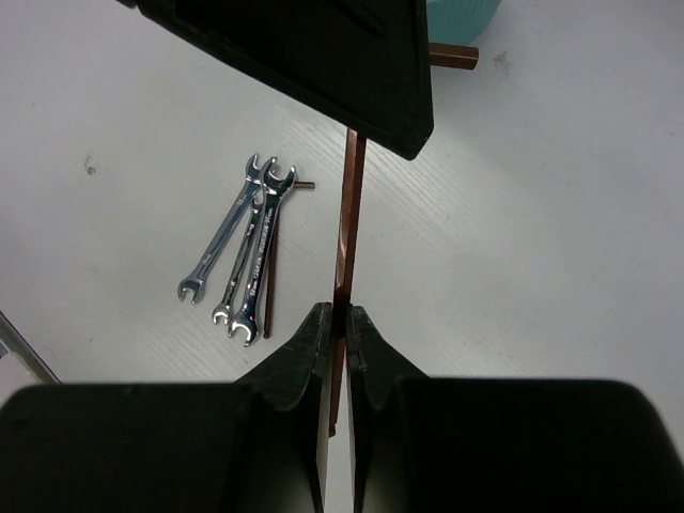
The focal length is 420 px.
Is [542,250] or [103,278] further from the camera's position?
[103,278]

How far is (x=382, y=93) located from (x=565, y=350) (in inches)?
11.00

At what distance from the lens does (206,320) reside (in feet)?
1.10

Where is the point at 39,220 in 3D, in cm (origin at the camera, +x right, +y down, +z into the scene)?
(-25.7, -2.9, 35.7)

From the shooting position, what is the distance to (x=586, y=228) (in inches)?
12.55

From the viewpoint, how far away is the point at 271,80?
89mm

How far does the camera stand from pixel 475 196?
32.9 centimetres

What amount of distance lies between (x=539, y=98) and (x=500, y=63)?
42 mm

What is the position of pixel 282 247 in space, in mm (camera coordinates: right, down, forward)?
(-44, -6, 337)

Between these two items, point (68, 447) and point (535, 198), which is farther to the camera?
point (535, 198)

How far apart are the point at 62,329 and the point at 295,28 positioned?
0.35 meters

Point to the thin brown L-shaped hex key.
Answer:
(344, 235)

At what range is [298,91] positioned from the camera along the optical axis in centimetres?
9.4

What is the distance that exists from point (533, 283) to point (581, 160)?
0.341 ft

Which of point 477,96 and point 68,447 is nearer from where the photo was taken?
point 68,447

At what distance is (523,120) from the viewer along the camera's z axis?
33.2 cm

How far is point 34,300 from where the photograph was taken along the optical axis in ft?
1.15

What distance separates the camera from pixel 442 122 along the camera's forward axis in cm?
33.8
